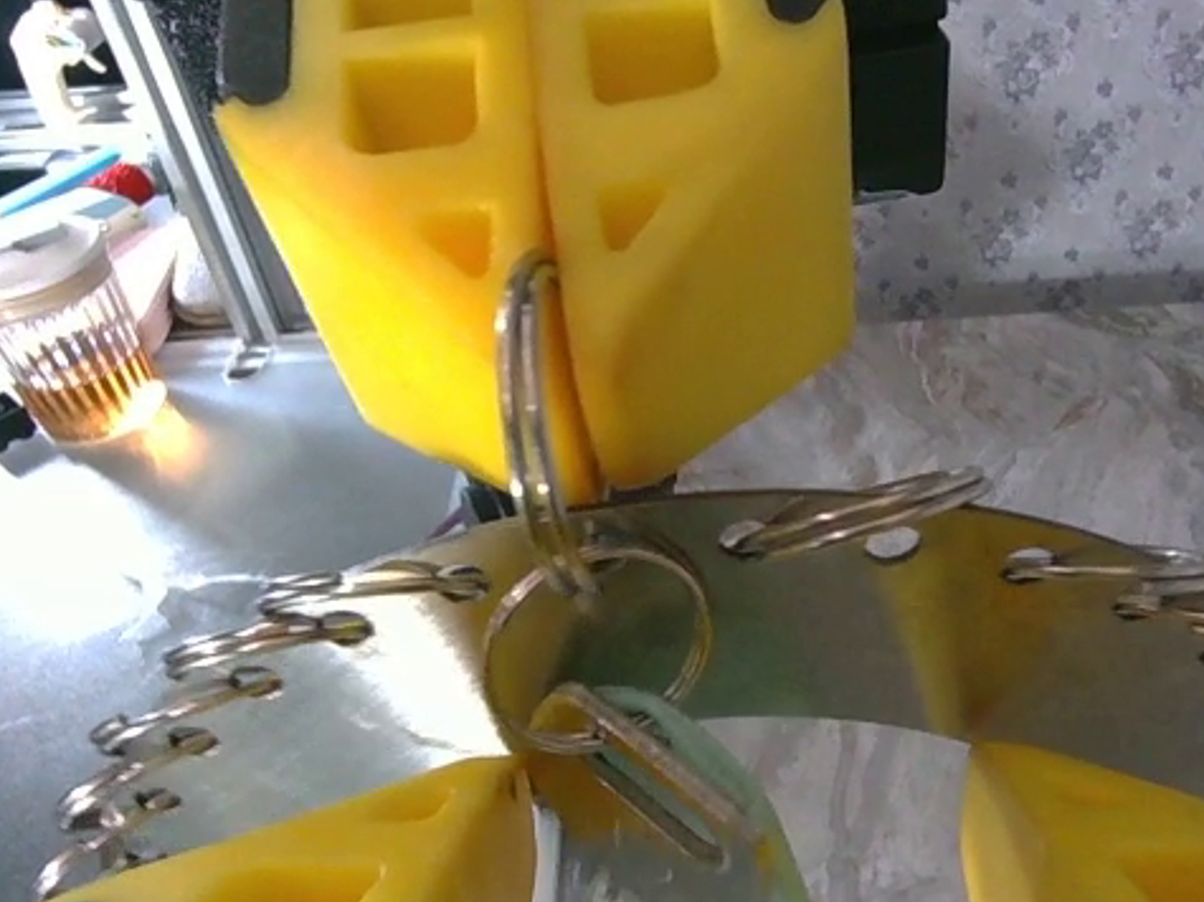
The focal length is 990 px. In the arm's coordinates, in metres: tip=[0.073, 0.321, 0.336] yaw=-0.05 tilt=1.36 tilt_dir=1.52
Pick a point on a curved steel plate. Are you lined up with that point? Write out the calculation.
Curved steel plate: pixel (939, 627)
Going straight down, the gripper lands at: (749, 798)
Offset right in the image ≈ 0.016 m
Offset up in the image ≈ 0.002 m
Image right, in the arm's axes = (cos(yaw), sin(yaw)) = (cos(-0.05), sin(-0.05)) = (0.999, -0.050)
Image up, in the arm's axes = (-sin(yaw), cos(yaw)) = (0.050, 0.999)
Move = offset right × image right + offset up × image up = 0.016 × (0.999, -0.050) + 0.002 × (0.050, 0.999) = (0.016, 0.001) m
Target = tip + move = (0.073, 0.321) + (0.016, 0.001) = (0.089, 0.322) m
Length of the move = √(0.016² + 0.001²) = 0.016 m
Lined up (within 0.02 m)? 0.016 < 0.02, so yes
